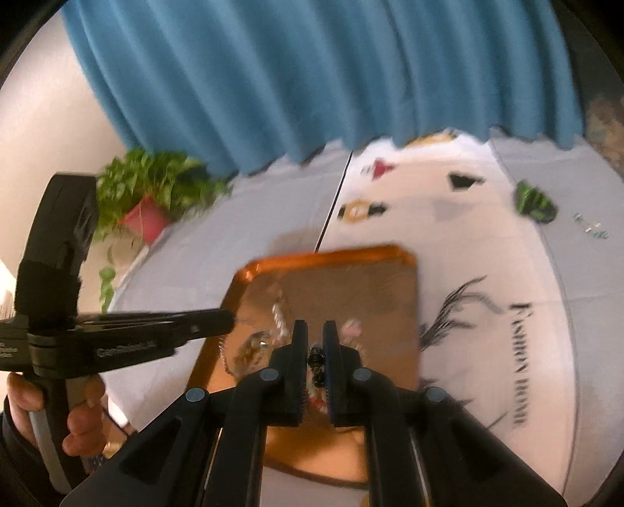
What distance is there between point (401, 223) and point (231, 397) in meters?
0.30

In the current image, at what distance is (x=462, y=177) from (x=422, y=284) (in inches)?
9.07

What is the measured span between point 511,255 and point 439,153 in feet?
0.90

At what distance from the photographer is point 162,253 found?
561 millimetres

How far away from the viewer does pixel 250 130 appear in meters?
0.53

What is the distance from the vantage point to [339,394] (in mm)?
72

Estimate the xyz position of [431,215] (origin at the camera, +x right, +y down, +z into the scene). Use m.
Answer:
(0.166, -0.067, 0.299)

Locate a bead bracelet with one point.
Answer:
[317, 360]

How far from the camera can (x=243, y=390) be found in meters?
0.07

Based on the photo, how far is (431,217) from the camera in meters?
0.30

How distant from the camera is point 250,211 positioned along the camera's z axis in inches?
19.78

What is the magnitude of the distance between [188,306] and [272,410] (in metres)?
0.36

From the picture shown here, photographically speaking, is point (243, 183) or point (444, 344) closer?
point (444, 344)

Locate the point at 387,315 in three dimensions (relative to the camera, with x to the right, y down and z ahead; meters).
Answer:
(0.076, 0.053, 0.232)

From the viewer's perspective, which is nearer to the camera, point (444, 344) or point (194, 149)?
point (444, 344)

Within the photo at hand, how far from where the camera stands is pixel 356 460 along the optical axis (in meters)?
0.15

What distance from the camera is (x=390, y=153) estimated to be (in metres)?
0.45

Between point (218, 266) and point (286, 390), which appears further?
point (218, 266)
